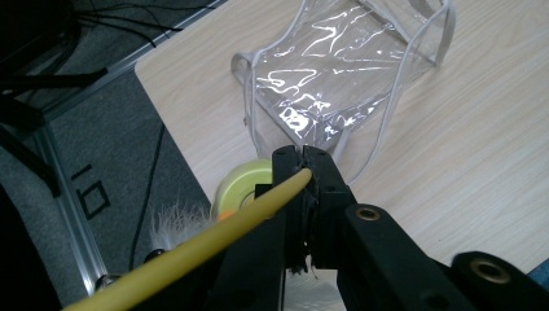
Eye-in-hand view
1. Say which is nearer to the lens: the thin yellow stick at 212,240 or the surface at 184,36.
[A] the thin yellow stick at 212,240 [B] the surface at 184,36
[A] the thin yellow stick at 212,240
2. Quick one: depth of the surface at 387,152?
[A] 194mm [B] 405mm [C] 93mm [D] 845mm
[B] 405mm
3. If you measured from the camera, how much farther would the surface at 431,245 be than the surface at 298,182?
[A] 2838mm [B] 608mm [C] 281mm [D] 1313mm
[C] 281mm
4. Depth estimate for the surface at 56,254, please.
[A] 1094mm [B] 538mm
[A] 1094mm
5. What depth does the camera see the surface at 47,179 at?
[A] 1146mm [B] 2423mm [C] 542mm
[A] 1146mm
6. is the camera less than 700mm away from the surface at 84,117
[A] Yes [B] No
[B] No
